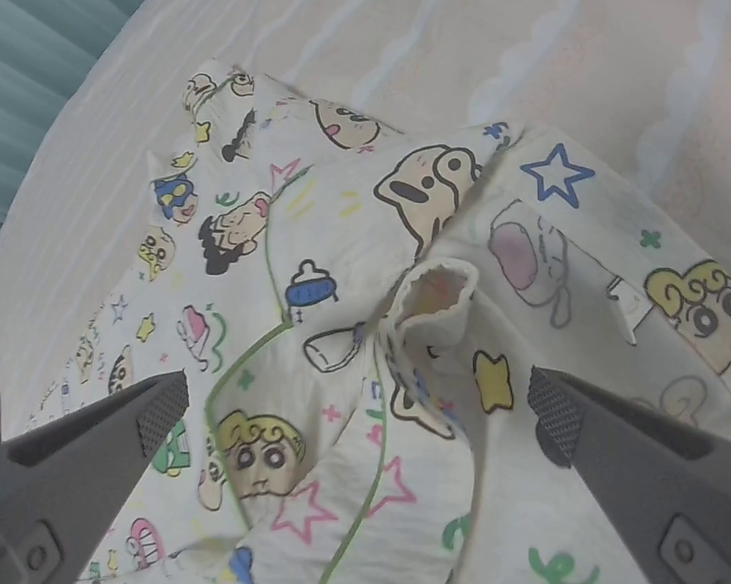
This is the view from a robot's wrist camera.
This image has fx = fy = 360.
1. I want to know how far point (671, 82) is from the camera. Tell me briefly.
Maybe 112 mm.
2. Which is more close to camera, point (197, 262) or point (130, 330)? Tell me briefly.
Point (197, 262).
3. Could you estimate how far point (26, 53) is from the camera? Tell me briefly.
Estimated at 782 mm.
